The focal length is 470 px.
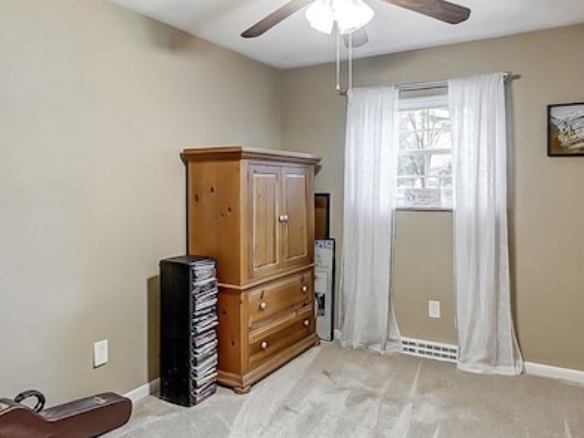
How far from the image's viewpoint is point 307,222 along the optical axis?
368 centimetres

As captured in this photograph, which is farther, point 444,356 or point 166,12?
point 444,356

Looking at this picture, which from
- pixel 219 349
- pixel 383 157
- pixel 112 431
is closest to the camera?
pixel 112 431

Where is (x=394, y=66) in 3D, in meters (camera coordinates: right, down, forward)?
(0.80, -1.19, 3.62)

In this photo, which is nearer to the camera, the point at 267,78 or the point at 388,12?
the point at 388,12

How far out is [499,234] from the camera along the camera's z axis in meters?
3.16

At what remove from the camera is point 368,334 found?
3.68 metres

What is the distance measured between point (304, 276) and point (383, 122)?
1.34 m

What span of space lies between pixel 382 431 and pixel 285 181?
5.79 feet

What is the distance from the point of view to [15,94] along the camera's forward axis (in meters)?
2.26

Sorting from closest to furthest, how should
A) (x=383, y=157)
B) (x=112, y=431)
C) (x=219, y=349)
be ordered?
(x=112, y=431)
(x=219, y=349)
(x=383, y=157)

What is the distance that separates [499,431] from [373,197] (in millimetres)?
1827

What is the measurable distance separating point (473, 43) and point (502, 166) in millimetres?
921

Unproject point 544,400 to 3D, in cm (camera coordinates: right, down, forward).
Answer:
(153, 109, 275)

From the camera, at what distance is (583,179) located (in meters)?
2.96

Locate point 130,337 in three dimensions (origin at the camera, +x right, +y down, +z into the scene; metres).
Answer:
(-0.97, 0.71, 2.86)

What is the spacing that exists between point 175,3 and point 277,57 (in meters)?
1.25

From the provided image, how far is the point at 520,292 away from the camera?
319cm

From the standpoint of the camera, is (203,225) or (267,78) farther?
(267,78)

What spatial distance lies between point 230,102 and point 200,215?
38.9 inches

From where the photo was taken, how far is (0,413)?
1.99m

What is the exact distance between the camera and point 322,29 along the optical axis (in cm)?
205

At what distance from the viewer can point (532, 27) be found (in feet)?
9.86
